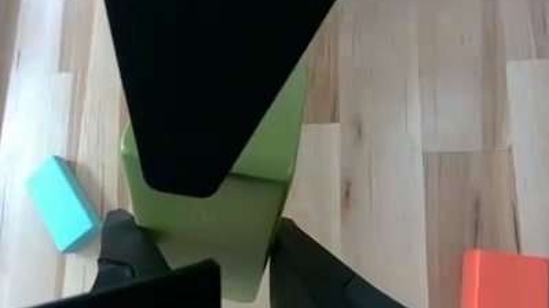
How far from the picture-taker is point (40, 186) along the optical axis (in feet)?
0.92

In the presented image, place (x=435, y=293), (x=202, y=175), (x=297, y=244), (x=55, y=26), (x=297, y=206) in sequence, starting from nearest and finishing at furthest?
(x=202, y=175) → (x=297, y=244) → (x=435, y=293) → (x=297, y=206) → (x=55, y=26)

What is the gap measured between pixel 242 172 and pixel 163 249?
3.1 centimetres

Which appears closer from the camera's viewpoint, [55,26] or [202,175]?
[202,175]

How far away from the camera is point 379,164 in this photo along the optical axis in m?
0.25

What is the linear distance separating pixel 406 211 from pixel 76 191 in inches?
7.92

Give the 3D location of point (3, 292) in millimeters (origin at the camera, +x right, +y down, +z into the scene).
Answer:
(-185, 95, 282)

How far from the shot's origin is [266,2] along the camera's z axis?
0.05 meters

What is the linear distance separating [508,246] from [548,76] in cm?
9.0

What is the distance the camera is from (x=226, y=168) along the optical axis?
6.6 centimetres

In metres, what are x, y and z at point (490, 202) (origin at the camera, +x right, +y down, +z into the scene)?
(0.108, 0.025, 0.237)

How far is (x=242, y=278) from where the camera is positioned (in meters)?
0.10

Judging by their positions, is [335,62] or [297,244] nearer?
[297,244]

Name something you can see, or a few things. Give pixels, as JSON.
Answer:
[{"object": "green block", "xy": [224, 191]}]

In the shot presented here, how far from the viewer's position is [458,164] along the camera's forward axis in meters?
0.24

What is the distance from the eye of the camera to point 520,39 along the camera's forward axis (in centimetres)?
25.2

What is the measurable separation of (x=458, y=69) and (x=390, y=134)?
5.0cm

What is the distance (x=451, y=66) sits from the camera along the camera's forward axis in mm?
257
